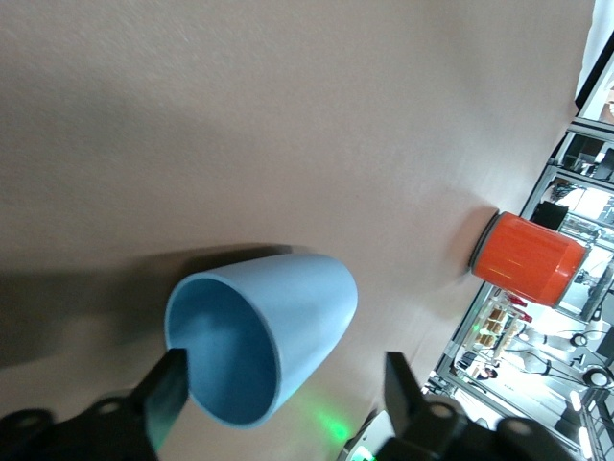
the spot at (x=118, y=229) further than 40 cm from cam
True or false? False
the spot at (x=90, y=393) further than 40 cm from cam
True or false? False
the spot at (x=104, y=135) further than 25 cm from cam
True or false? False
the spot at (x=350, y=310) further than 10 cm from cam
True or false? True
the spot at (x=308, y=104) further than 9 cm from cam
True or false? True
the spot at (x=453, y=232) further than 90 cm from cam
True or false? False
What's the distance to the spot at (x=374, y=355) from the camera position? 58 cm
